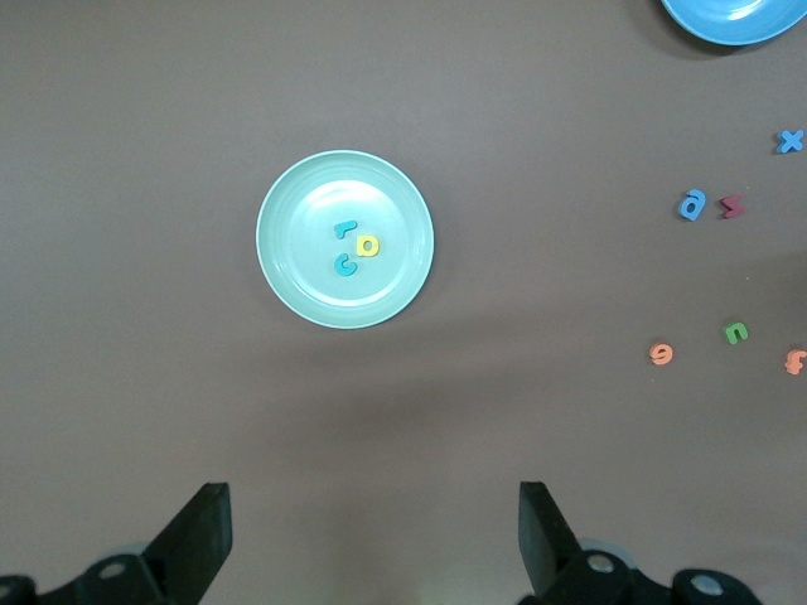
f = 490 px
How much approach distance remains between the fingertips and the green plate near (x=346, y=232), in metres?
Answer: approximately 0.406 m
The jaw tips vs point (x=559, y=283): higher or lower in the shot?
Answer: lower
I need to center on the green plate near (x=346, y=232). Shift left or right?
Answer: left
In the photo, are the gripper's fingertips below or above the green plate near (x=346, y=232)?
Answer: below
